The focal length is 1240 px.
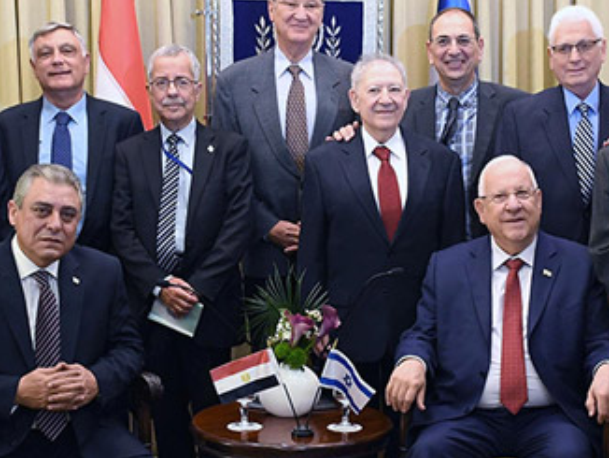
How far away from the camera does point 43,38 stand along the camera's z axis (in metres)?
4.60

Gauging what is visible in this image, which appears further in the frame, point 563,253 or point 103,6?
point 103,6

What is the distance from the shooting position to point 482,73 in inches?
235

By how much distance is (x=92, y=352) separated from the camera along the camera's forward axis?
3894mm

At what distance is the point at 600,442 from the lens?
3.95m

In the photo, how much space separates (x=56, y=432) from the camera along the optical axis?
3786mm

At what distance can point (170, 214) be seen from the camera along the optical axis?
4.47 m

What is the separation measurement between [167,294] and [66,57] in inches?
38.6

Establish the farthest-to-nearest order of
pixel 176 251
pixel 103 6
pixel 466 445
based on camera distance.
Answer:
pixel 103 6 > pixel 176 251 > pixel 466 445

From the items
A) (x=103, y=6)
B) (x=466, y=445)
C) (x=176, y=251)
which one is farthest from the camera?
(x=103, y=6)

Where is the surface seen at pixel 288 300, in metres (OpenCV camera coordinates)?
(-0.05, 0.24, 4.20)

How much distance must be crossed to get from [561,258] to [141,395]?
142 cm

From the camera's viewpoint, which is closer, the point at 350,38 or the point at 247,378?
the point at 247,378

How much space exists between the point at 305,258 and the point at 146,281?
573mm

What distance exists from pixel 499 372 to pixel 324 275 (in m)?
0.78

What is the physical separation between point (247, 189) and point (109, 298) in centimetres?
81

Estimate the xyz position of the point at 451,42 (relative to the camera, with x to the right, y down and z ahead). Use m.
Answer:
(0.54, -0.68, 4.56)

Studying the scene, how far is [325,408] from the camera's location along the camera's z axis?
4.10 metres

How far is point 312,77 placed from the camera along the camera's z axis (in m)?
4.84

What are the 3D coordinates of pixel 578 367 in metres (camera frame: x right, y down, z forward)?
(0.87, 0.44, 3.88)

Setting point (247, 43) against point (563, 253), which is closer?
point (563, 253)

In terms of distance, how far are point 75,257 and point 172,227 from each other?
601 millimetres

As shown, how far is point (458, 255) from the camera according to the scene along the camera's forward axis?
3982mm
